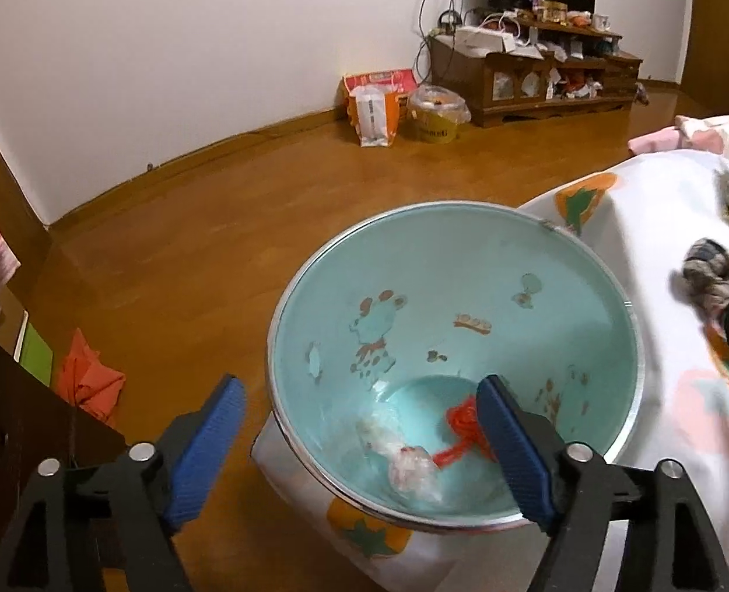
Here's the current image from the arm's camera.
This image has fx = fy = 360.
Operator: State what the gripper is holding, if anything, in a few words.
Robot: Nothing, it is empty.
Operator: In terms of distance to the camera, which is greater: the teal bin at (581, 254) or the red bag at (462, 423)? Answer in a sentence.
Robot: From the camera's viewpoint, the farther of the teal bin at (581, 254) and the red bag at (462, 423) is the red bag.
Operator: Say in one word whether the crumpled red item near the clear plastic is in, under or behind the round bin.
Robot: In
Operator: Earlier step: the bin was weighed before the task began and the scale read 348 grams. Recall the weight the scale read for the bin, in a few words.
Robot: 348 grams
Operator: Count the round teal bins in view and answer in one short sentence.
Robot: There is one round teal bin.
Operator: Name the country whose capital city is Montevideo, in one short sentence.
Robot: Montevideo is the capital of Uruguay.
